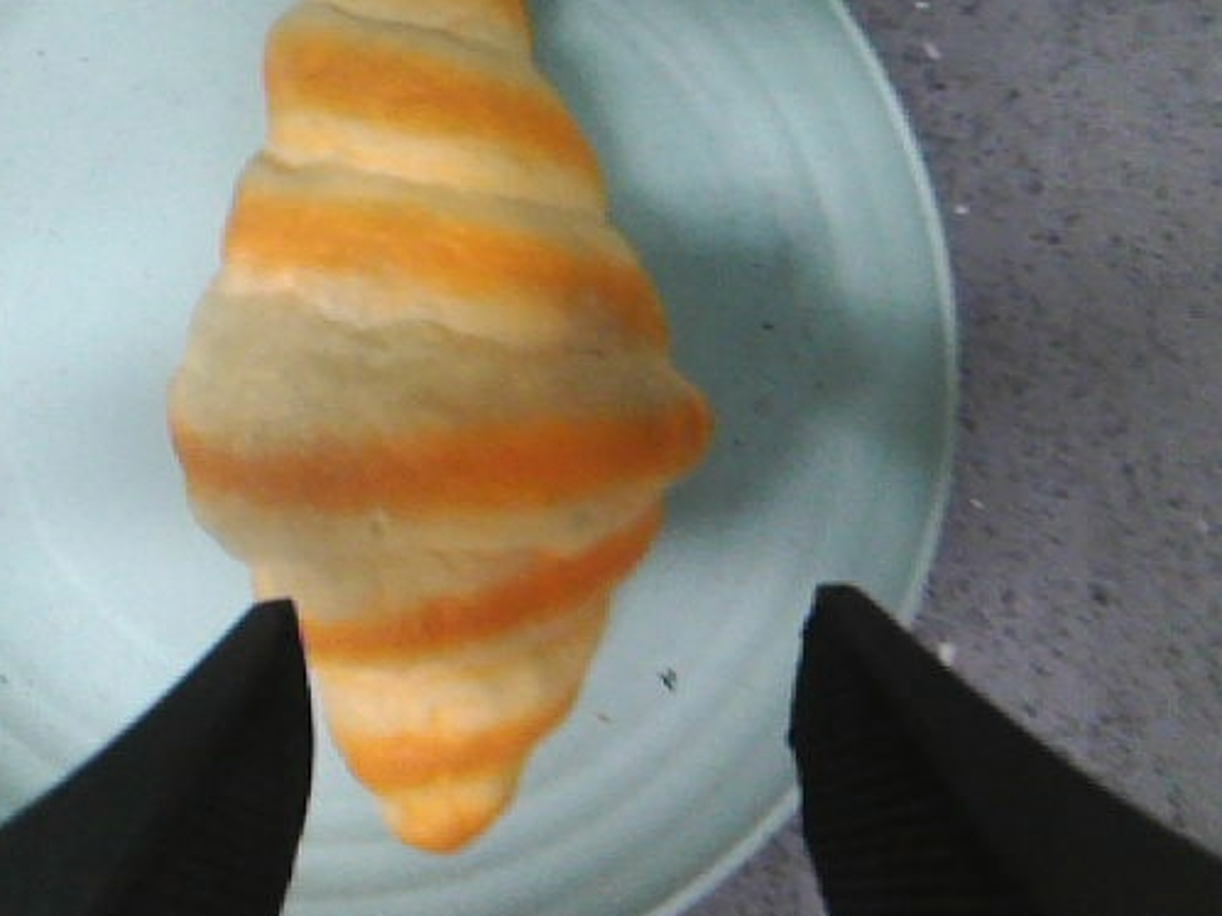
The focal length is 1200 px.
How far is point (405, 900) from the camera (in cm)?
20.7
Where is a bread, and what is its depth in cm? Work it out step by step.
Pixel: (437, 420)
Edges: (179, 458), (636, 256)
Span in pixels = √((636 − 179)² + (458 − 256)²) = 500 px
Actual span ≈ 7.7 cm
Depth = focal length × actual span / span in pixels = 1200 × 7.7 / 500 = 18.5 cm
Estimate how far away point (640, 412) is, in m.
0.182
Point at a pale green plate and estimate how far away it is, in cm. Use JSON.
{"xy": [23, 15], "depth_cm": 19.8}
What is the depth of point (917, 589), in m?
0.205
